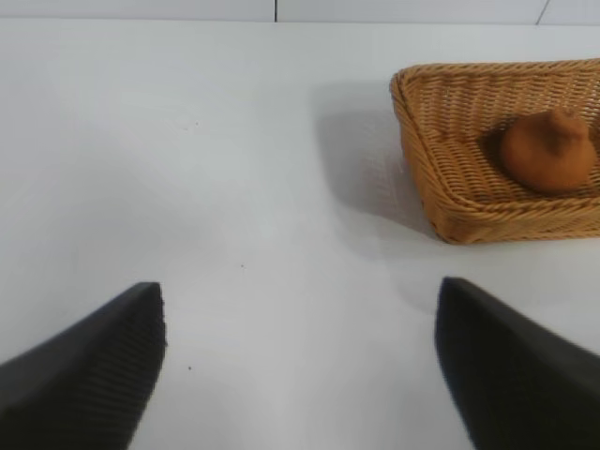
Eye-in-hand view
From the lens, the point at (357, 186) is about 49.5 cm away.
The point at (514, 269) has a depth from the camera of 44.5 cm.
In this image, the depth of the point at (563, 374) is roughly 7.4 cm.
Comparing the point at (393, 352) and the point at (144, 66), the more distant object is the point at (144, 66).
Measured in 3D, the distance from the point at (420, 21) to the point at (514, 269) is 41.6 cm.
